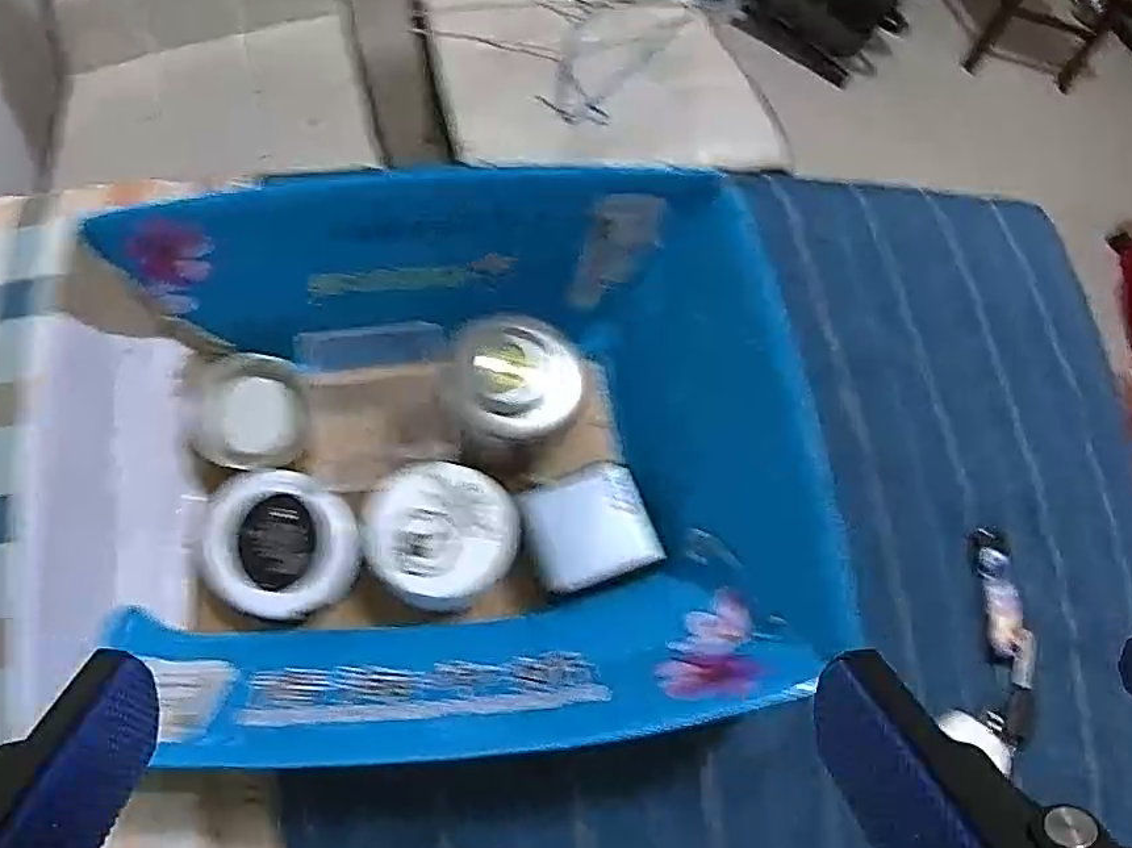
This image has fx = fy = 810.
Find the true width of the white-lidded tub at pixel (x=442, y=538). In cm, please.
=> Just about 7.3 cm.
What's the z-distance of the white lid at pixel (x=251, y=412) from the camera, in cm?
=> 40.4 cm from the camera.
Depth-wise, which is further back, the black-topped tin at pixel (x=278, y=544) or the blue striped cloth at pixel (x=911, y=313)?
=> The blue striped cloth.
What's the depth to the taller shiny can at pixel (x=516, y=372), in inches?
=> Its depth is about 15.2 in.
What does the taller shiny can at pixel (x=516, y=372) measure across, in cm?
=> Best guess: 7.0 cm.
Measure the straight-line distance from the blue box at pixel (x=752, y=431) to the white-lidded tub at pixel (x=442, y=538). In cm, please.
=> Estimated: 15.1 cm.
